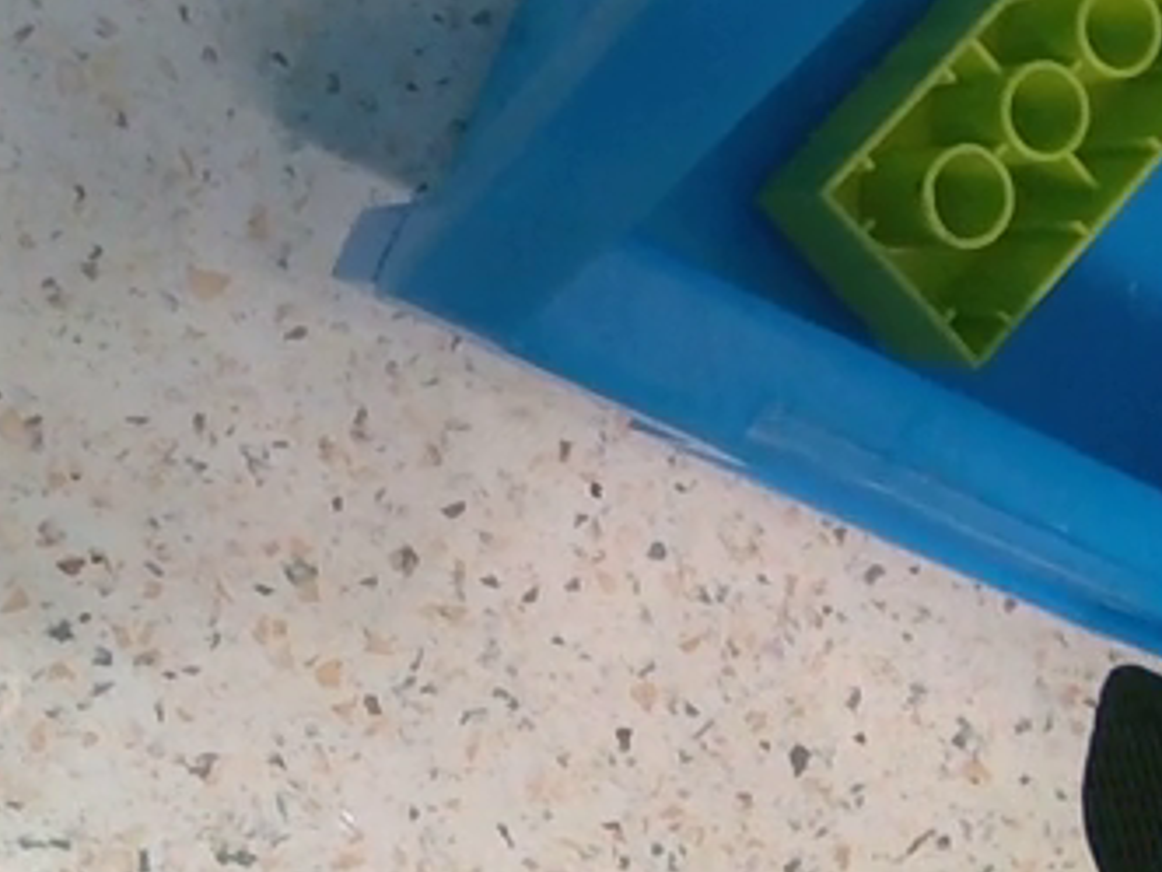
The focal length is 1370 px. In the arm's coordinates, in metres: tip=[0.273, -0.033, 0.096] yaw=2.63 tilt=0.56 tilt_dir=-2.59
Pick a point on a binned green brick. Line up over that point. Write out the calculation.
Binned green brick: at (1020, 106)
Where the gripper would land: (253, 518)
Error right in the picture ≈ 0.099 m
Error up in the picture ≈ 0.053 m
Picture right, in the arm's axes = (cos(yaw), sin(yaw)) = (cos(2.63), sin(2.63)) = (-0.872, 0.490)
Picture up, in the arm's axes = (-sin(yaw), cos(yaw)) = (-0.490, -0.872)
Move = error right · picture right + error up · picture up = 0.099 · (-0.872, 0.490) + 0.053 · (-0.490, -0.872) = (-0.112, 0.002) m
New position = tip + move = (0.273, -0.033) + (-0.112, 0.002) = (0.161, -0.031) m
Distance to move = √((-0.112)² + 0.002²) = 0.112 m
Lined up before moving (within 0.02 m)? 0.112 ≥ 0.02, so no
